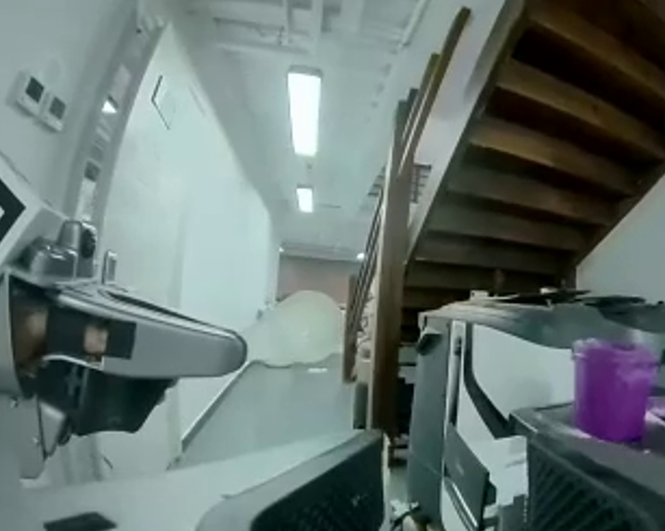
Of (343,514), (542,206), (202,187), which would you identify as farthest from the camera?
(202,187)

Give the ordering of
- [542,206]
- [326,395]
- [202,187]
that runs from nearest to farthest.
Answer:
[542,206] < [202,187] < [326,395]

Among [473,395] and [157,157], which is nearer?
[473,395]

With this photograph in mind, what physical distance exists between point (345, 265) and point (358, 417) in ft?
7.142

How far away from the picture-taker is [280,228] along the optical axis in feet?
13.248

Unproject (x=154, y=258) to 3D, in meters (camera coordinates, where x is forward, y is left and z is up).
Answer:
(1.653, 0.876, 0.034)

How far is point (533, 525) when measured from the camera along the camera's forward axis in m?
0.069

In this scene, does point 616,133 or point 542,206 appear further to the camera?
point 542,206

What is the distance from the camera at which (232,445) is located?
7.224 feet

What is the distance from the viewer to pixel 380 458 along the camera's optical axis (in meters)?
0.092

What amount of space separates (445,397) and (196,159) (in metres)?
1.921

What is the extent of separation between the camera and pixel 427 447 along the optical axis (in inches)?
43.53

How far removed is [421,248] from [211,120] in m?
1.616

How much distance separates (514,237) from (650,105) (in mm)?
1057

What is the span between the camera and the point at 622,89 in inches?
38.45

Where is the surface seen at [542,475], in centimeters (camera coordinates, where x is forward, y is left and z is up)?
(6.8, -5.4, -6.0)

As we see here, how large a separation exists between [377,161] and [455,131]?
194.7 centimetres

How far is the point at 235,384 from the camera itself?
366.6cm

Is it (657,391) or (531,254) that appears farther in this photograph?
(531,254)

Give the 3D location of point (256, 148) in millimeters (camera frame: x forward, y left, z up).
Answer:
(3335, 786, 1145)

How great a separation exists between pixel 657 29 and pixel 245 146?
311.0cm

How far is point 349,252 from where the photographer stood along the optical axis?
421.2cm

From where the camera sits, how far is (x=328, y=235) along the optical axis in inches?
161.26
